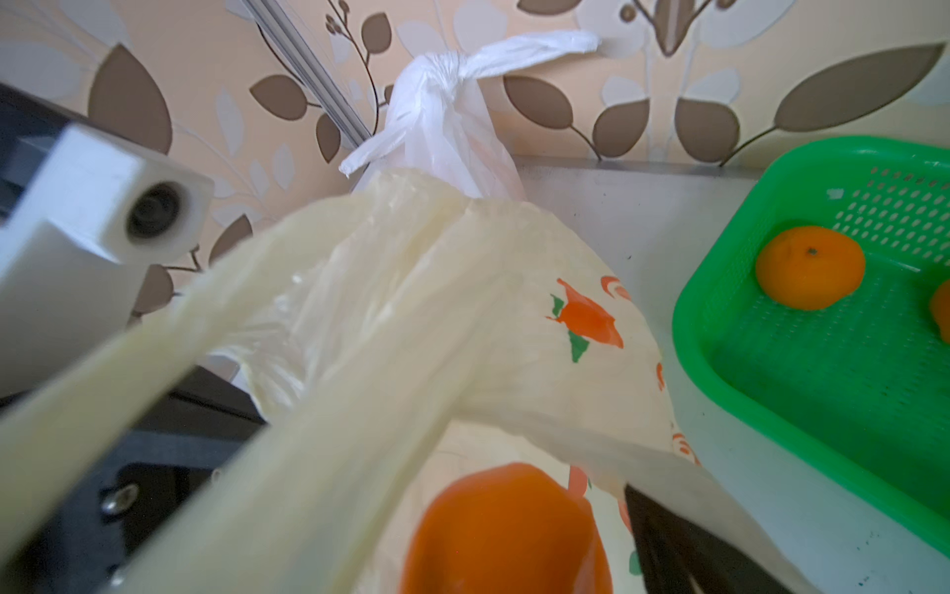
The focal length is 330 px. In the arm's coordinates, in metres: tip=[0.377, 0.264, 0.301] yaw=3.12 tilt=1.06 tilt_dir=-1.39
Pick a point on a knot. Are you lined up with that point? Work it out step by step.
Knot: at (443, 66)
Spot straight below the gripper: (580, 505)
Offset right in the image ≈ -0.067 m
Offset up in the image ≈ 0.364 m
Image right, in the arm's axes = (cos(yaw), sin(yaw)) = (cos(3.12), sin(3.12)) = (-1.000, 0.022)
Image up, in the arm's axes = (-sin(yaw), cos(yaw)) = (-0.022, -1.000)
Move = offset right · image right + offset up · image up = -0.067 · (-1.000, 0.022) + 0.364 · (-0.022, -1.000) = (0.059, -0.365) m
Goal = tip + move = (0.377, 0.264) + (0.059, -0.365) = (0.436, -0.101) m
Length of the move = √(0.059² + (-0.365)²) = 0.370 m
Lined up (within 0.02 m)? 0.370 ≥ 0.02, so no
